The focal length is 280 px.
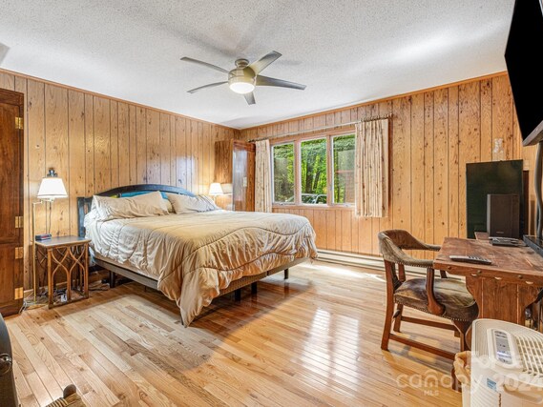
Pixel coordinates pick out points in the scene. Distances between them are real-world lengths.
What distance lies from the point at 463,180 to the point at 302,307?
9.04ft

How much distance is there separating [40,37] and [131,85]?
1170 mm

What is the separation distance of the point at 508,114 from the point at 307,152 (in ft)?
9.48

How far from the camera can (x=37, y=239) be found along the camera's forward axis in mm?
3049

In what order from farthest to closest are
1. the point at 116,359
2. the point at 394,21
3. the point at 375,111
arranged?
the point at 375,111 → the point at 394,21 → the point at 116,359

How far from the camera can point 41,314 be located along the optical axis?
2.70 m

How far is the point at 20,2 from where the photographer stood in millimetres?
2004

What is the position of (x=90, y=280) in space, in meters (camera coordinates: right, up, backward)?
(-2.46, -1.05, -3.69)

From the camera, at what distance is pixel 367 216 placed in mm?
4584

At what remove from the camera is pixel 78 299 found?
3.06 m

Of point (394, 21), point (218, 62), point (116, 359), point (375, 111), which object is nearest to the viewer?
point (116, 359)

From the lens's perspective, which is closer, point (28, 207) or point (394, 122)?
point (28, 207)

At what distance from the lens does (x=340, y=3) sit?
2.15m

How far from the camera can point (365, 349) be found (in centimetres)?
216

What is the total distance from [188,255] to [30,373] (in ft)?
4.12

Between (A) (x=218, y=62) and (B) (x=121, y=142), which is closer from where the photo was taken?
(A) (x=218, y=62)

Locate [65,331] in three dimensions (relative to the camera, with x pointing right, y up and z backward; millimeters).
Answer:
(-1789, -1108, -2355)

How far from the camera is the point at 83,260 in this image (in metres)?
3.23

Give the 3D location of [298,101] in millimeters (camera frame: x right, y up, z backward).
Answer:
(415, 1615, -4456)

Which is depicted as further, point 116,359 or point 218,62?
point 218,62

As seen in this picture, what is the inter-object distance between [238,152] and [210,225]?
10.2 feet

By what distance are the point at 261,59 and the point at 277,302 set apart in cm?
245

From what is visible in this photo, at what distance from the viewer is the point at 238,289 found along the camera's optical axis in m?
2.97
